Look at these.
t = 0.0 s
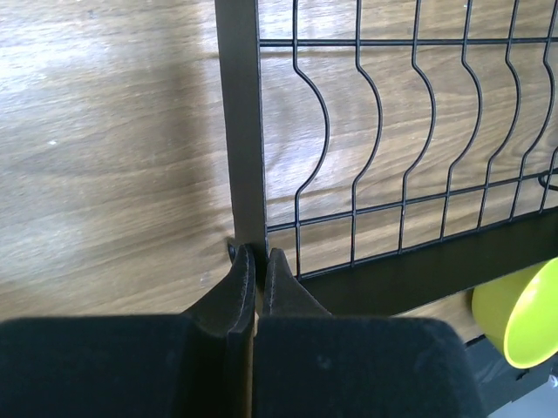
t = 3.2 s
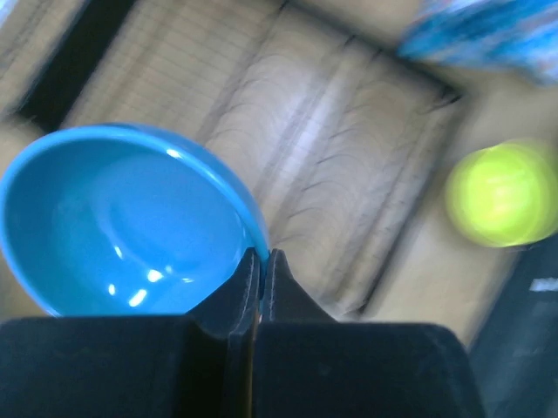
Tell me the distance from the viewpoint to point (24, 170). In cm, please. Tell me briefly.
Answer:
Close to 12.5 cm.
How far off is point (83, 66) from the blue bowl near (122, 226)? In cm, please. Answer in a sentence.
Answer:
I get 34.6 cm.
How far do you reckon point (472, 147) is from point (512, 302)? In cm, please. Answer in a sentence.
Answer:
It's about 20.7 cm.
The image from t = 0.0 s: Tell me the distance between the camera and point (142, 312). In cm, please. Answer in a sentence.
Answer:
That's 19.2 cm.
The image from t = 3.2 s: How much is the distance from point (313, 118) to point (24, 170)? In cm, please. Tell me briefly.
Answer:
Around 35.9 cm.
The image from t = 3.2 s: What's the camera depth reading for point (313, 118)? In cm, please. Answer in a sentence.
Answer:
I'd estimate 43.9 cm.
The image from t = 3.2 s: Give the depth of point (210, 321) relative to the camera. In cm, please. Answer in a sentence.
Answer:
Point (210, 321) sits about 7.4 cm away.
